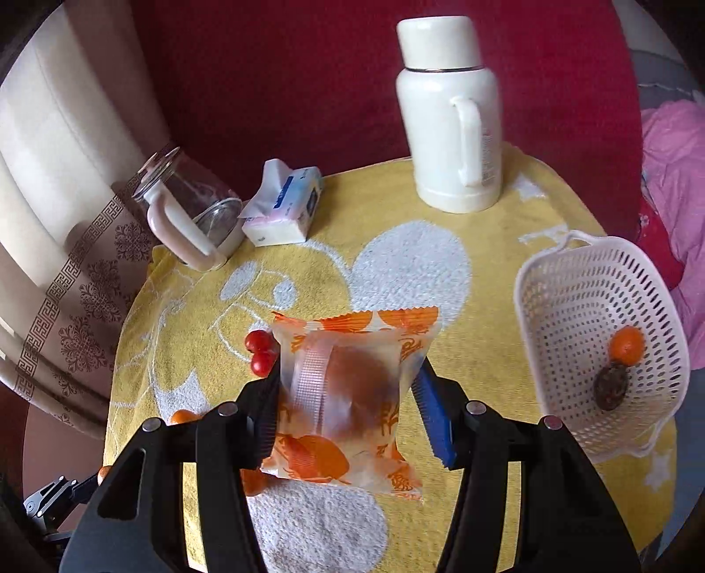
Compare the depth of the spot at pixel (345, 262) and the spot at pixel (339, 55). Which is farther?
spot at pixel (339, 55)
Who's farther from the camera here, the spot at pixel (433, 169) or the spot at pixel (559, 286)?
spot at pixel (433, 169)
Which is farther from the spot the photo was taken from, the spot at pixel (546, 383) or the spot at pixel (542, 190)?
spot at pixel (542, 190)
